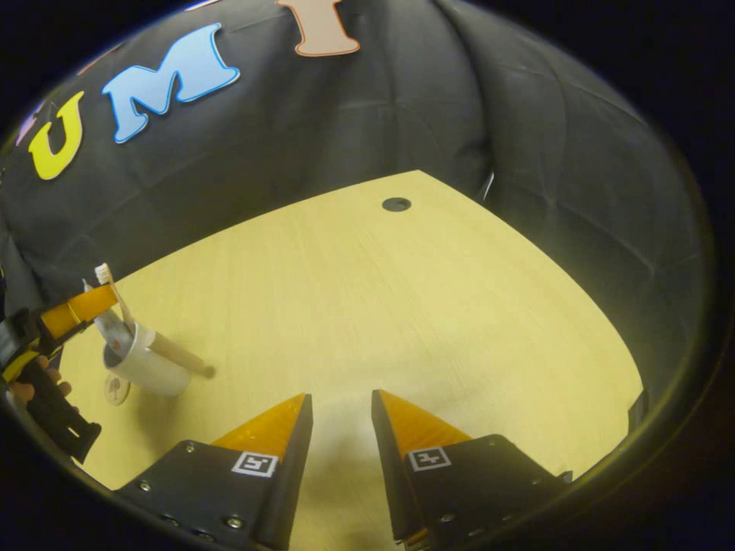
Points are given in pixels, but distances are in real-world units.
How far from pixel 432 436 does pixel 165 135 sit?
2.269ft

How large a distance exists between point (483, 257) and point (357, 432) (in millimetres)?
306

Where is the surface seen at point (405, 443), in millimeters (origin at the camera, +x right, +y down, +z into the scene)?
(19, 78, 82)

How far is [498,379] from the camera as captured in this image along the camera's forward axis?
0.218m

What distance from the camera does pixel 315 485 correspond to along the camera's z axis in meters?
0.150

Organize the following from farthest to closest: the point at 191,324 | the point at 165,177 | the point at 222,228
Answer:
the point at 222,228
the point at 165,177
the point at 191,324

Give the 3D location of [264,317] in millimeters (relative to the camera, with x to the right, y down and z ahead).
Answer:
(-135, 62, 309)

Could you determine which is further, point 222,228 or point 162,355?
point 222,228

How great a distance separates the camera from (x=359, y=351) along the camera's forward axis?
262 millimetres

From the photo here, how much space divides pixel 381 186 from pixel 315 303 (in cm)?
37.3

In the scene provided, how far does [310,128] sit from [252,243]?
1.056 ft

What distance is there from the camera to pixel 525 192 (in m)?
0.565

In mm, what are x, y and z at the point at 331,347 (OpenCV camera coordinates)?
(-38, 91, 268)

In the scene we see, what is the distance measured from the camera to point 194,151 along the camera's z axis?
15.78 inches

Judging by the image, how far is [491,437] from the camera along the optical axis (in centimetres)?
7.4

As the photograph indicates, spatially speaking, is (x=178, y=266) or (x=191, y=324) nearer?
(x=191, y=324)

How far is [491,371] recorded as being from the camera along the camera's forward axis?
22.6cm

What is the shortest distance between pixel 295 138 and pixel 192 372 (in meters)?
0.549

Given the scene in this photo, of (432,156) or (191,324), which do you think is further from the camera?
(432,156)

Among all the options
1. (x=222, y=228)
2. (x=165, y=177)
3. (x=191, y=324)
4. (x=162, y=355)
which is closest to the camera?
(x=162, y=355)

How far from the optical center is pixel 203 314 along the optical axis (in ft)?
1.059

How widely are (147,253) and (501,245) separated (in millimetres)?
835

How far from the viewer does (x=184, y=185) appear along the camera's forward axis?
1.459 feet
